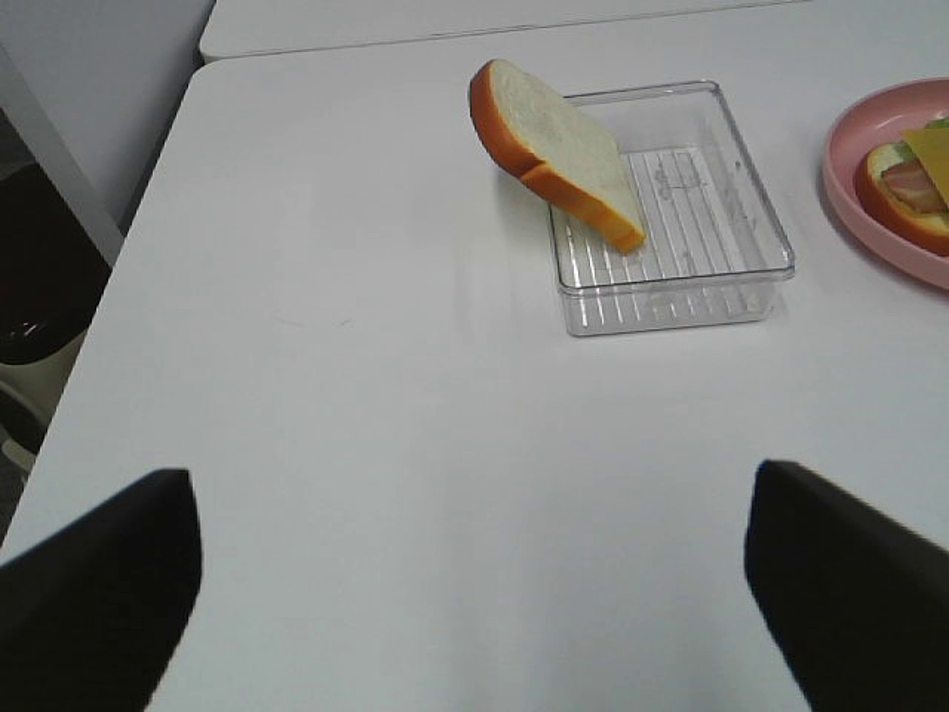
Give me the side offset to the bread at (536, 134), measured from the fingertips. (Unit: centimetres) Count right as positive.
+4.4
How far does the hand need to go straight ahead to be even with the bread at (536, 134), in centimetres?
35.3
